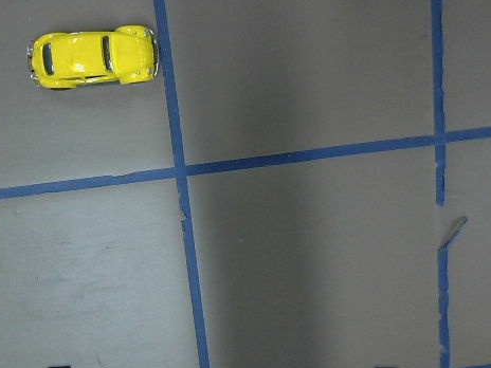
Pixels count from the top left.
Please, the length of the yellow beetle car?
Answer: About 11.3 centimeters, I think.
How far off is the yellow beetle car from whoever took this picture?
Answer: 41.5 centimeters from the camera.
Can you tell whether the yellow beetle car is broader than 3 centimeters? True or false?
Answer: true
